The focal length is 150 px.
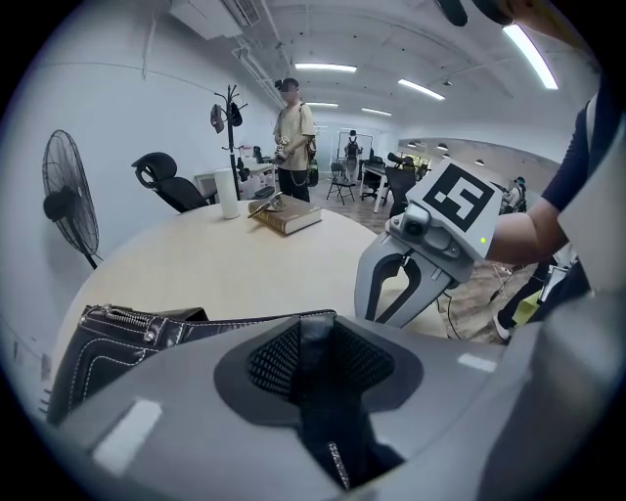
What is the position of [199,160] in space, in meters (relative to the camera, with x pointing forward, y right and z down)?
(1.620, -1.678, -1.263)

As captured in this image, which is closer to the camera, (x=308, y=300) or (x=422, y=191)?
(x=422, y=191)

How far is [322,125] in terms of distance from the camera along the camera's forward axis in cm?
397.0

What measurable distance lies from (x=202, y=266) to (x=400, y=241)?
391 millimetres

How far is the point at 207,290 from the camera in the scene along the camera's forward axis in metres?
0.247

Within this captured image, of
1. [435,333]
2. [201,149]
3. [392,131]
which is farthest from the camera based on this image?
[392,131]

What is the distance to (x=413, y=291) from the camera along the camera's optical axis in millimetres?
131

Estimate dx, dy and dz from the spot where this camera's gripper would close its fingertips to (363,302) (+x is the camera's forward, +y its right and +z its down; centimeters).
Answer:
(3.6, 4.4, 0.5)

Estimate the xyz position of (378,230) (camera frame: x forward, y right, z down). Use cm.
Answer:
(191.2, 87.3, -23.7)

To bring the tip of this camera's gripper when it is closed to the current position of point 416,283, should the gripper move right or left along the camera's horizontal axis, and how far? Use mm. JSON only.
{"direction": "right", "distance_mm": 100}

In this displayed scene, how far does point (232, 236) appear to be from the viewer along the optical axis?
402 millimetres

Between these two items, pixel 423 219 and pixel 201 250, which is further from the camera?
pixel 201 250

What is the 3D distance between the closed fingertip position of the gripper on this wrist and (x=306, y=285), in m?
0.172

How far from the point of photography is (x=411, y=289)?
135 mm

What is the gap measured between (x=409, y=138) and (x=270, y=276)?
19.876ft

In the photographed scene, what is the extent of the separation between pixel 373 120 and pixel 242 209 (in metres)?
5.572

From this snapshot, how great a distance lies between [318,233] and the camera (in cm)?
43.5

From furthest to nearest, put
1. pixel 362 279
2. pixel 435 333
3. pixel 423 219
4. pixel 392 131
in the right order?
pixel 392 131 → pixel 435 333 → pixel 362 279 → pixel 423 219

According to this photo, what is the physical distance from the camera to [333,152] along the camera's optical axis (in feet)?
14.154

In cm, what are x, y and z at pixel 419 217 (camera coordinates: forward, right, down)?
(12.1, 10.0, -2.9)

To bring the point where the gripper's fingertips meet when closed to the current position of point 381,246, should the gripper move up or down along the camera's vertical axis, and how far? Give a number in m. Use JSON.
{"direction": "up", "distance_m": 0.055}

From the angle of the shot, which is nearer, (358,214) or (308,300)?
(308,300)

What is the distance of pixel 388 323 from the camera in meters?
0.126

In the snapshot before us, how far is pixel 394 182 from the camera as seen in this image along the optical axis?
1.306 metres

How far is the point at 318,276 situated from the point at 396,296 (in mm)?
161

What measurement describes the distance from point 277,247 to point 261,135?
444.7 centimetres

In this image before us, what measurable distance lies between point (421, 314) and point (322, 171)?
5.191 metres
